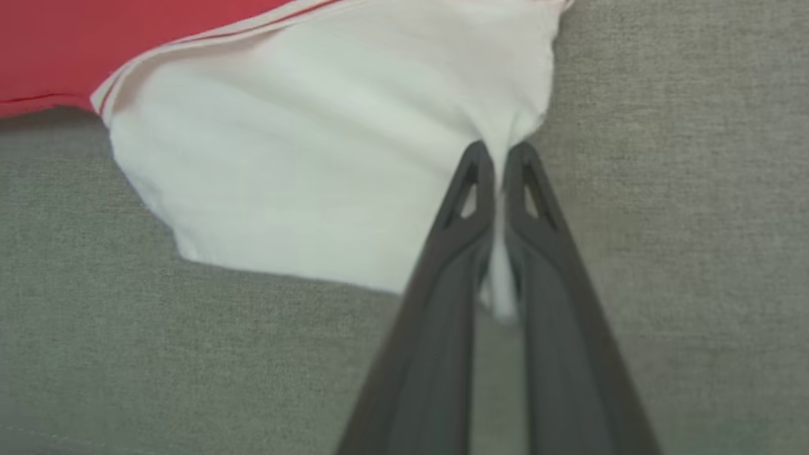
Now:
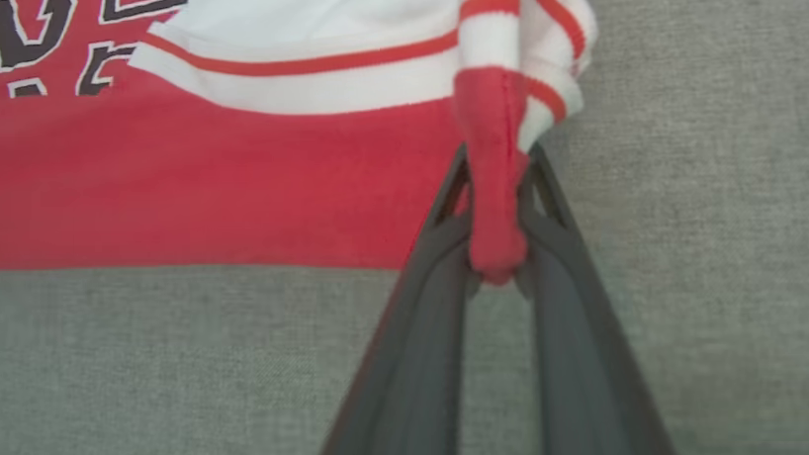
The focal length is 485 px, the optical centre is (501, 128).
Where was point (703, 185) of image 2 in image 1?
[643, 0]
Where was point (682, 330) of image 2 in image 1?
[621, 101]
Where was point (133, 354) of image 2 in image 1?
hidden
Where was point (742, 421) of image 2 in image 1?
[661, 164]
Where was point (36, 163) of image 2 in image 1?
out of view
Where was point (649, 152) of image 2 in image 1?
out of view
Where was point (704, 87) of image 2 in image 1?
out of view
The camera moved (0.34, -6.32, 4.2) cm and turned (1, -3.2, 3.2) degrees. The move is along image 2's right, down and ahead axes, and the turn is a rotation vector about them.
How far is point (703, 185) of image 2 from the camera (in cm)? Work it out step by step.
In image 1: (643, 0)
Lens distortion: small
Corrected for the turn = (643, 0) rotated by (-1, 3.2, -3.2) degrees = (665, -2)
Shift in y = -2 - 185 = -187 px
Pixels from centre = -2 - 128 = -130 px
Depth = (focal length * move down - pixels from centre * move ahead) / shift = (485 * (-6.32) - (-130) * 4.2) / (-187) = (-3065.2 - (-546)) / (-187) = -2519.2 / (-187) = 13.5 cm
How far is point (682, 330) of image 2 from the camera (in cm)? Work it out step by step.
In image 1: (621, 101)
Lens distortion: small
Corrected for the turn = (621, 101) rotated by (-1, 3.2, -3.2) degrees = (649, 102)
Shift in y = 102 - 330 = -228 px
Pixels from centre = 102 - 128 = -26 px
Depth = (focal length * move down - pixels from centre * move ahead) / shift = (485 * (-6.32) - (-26) * 4.2) / (-228) = (-3065.2 - (-109.2)) / (-228) = -2956 / (-228) = 13.0 cm
